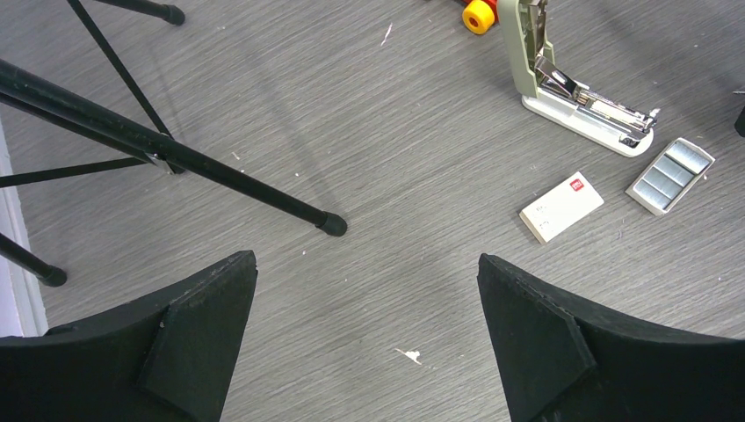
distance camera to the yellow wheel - 33.4 cm
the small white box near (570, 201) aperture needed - 3.0 cm
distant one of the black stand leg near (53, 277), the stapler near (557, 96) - the black stand leg
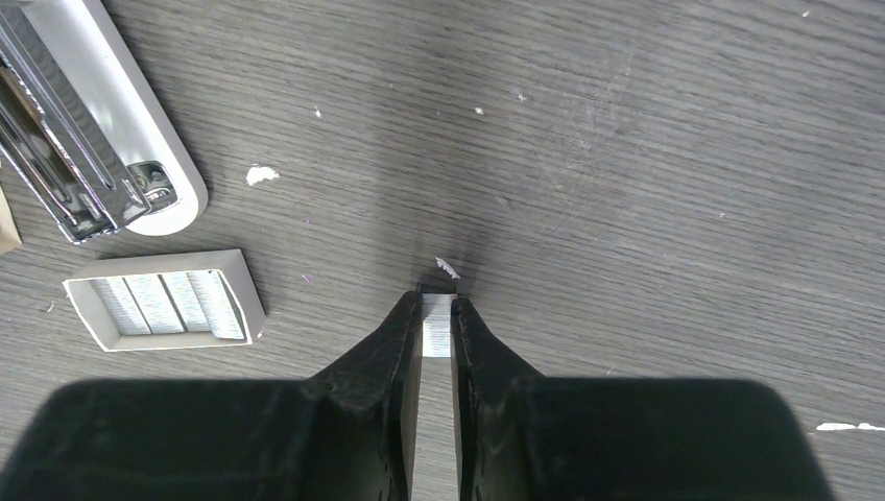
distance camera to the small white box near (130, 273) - 14.1 cm
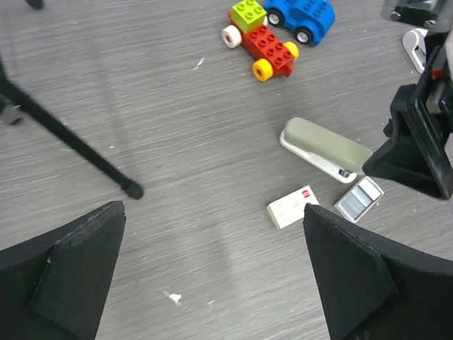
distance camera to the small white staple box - 35.2 cm
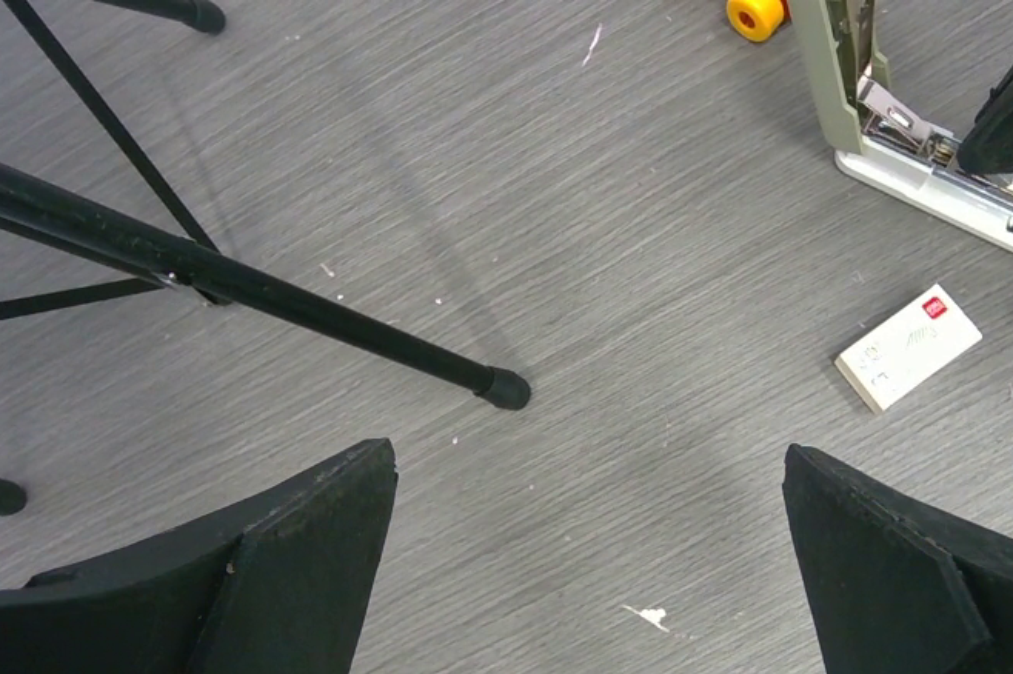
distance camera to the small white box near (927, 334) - 29.1 cm
